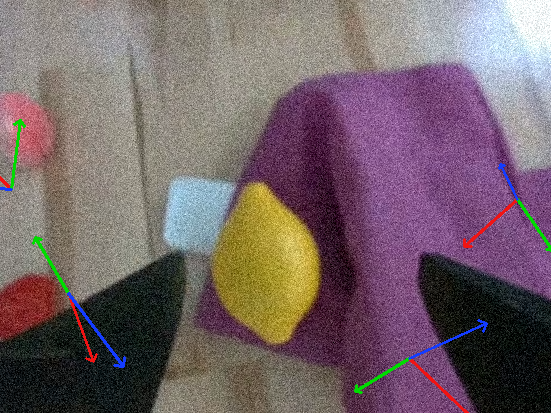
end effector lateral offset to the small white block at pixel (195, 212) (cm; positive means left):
5.0
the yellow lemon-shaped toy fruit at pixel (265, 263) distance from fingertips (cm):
3.4
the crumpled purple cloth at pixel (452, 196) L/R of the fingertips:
right
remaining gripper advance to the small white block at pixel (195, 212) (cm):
6.5
